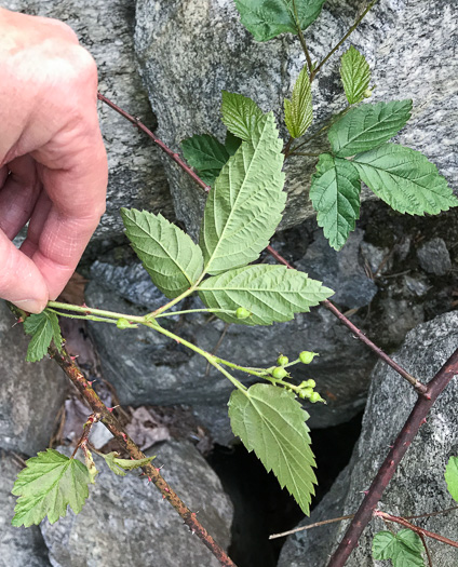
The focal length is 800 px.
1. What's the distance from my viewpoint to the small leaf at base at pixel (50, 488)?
about 0.309 metres
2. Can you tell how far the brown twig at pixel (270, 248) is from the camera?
about 0.349 metres
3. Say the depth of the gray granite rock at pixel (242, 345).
about 0.472 metres
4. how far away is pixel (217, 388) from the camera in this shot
about 0.497 metres
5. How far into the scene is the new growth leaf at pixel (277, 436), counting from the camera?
about 0.297 metres
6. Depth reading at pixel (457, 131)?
about 0.369 metres
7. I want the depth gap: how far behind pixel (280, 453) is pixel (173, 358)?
about 0.189 metres
